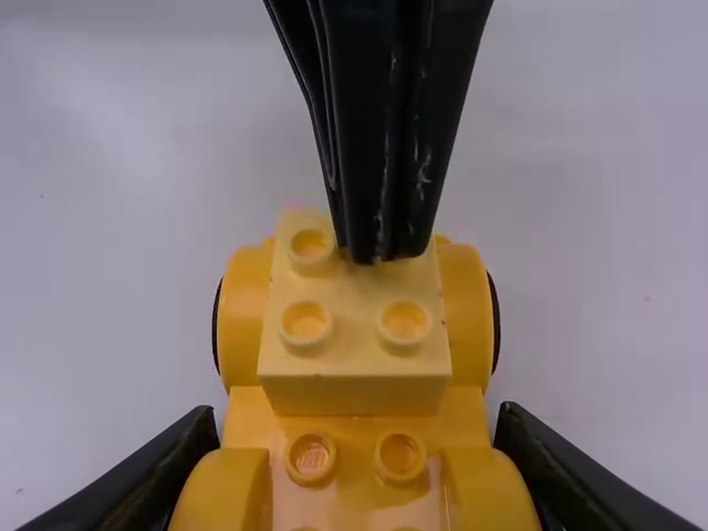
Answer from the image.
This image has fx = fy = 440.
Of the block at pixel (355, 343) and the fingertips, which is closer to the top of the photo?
the block at pixel (355, 343)

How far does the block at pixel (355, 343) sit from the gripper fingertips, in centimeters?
3.0cm

